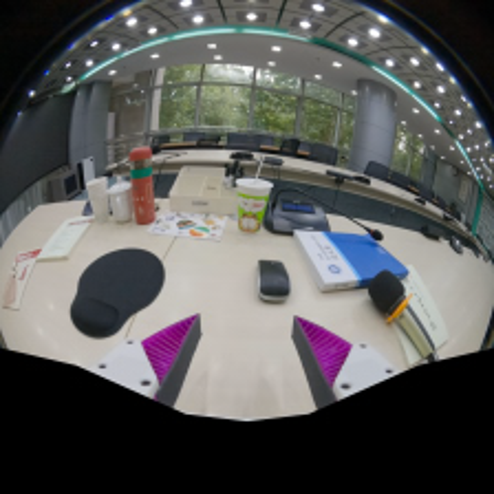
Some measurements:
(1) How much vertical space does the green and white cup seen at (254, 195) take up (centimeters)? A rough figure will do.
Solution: 13 cm.
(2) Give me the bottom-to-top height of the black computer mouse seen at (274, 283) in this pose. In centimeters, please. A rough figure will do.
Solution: 3 cm.
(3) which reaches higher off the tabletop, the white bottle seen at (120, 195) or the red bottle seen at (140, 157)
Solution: The red bottle.
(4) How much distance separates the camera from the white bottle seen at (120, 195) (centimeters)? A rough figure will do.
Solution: 45 cm.
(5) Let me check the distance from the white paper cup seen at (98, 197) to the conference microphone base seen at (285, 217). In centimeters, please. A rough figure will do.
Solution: 59 cm.
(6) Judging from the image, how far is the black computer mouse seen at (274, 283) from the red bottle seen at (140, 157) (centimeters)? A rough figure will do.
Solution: 44 cm.
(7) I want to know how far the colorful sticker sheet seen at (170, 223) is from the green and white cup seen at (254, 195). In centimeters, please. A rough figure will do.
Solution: 26 cm.
